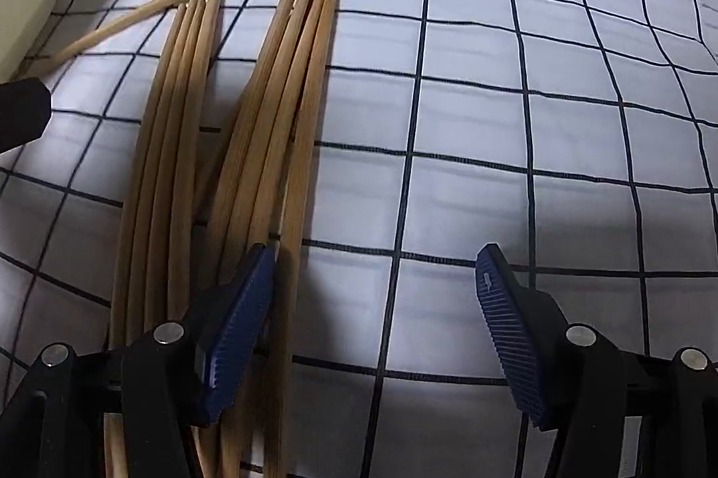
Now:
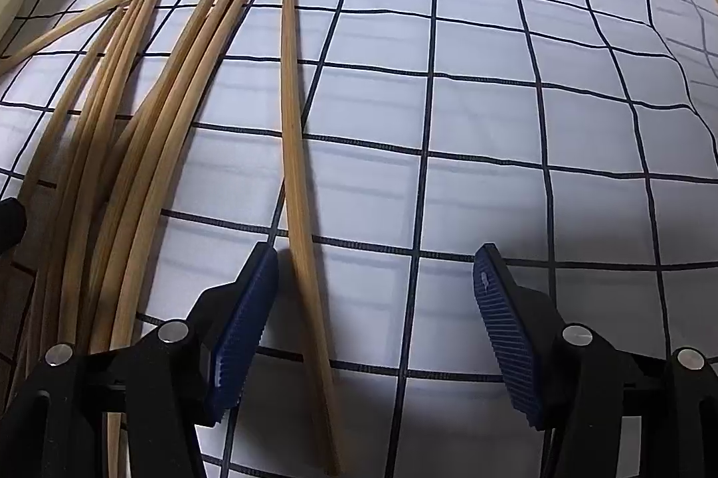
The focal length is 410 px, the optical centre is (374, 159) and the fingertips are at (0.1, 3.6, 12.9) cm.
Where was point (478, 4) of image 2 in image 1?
[551, 18]
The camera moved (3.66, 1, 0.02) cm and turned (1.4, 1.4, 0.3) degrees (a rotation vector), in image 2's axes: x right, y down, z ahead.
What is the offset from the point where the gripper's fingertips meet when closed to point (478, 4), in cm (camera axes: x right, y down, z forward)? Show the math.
Same point in image 1: (551, 18)
Lens distortion: too large to triangulate
Depth ≈ 19.8 cm
Right of the camera ≈ 5.4 cm
Down from the camera ≈ -8.1 cm
From the fingertips = (right, down, depth) − fingertips = (5.4, -8.1, 19.8) − (0.1, 3.6, 12.9) = (5.3, -11.7, 6.9) cm
Between the fingers? no
